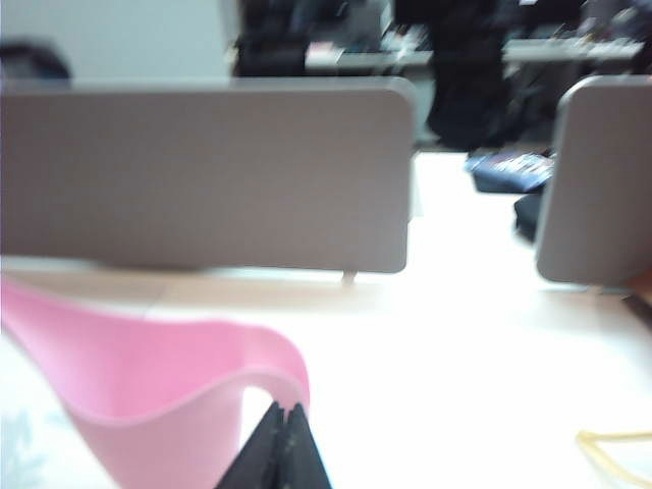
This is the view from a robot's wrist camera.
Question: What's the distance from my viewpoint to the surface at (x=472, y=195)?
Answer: It's about 1.134 meters away.

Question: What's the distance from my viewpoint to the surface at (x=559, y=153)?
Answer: It's about 0.652 meters away.

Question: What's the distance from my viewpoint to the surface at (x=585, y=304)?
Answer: It's about 0.744 meters away.

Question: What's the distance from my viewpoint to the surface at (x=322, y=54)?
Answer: It's about 3.586 meters away.

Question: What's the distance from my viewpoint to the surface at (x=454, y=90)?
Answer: It's about 2.750 meters away.

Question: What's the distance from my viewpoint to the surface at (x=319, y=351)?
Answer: It's about 0.661 meters away.

